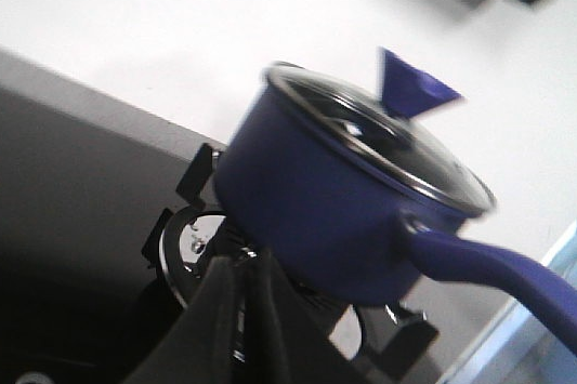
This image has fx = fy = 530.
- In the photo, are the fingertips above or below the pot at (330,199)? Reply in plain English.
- In the photo, the fingertips are below the pot at (330,199).
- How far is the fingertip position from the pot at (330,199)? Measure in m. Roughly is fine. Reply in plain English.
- The straight-line distance between the gripper tips and the pot at (330,199) is 0.18 m.
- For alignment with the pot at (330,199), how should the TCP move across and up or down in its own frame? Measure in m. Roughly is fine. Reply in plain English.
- To center the pot at (330,199) on the tool axis, the gripper moves 0.05 m right and 0.06 m down.
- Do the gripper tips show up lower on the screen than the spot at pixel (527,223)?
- Yes.
